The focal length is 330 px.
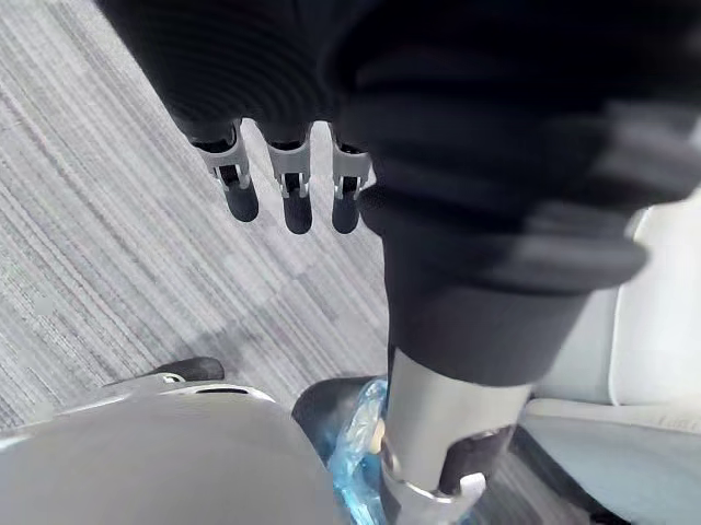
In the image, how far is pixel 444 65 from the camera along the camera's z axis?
47 mm

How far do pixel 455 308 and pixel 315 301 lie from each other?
2.009ft

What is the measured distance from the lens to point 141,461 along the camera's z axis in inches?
5.23

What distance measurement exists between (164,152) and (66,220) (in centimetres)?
18.4

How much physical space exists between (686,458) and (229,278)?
2.542ft

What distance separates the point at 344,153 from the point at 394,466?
0.10 m

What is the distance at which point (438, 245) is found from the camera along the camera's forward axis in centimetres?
5.8

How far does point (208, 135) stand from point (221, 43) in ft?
0.15

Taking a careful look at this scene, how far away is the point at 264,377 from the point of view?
59.1cm

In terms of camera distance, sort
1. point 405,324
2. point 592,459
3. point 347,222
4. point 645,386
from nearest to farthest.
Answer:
point 405,324 → point 347,222 → point 645,386 → point 592,459

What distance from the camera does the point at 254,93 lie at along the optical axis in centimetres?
7.2

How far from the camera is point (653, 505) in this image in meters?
0.63

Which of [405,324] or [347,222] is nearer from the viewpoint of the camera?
[405,324]

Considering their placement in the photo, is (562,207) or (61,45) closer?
(562,207)

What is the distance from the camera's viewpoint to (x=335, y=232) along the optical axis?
0.71 meters

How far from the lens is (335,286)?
690 millimetres

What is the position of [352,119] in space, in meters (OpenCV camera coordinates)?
(-0.001, -0.028, 0.061)

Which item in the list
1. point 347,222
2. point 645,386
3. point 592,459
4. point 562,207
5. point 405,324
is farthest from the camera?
point 592,459

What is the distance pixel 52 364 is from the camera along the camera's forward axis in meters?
0.46

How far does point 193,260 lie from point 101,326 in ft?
0.53

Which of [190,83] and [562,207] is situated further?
[190,83]

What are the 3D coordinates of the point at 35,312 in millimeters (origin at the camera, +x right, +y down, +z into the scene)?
(-455, 55, 463)

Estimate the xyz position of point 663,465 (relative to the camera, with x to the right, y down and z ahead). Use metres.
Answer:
(0.491, 0.311, 0.528)
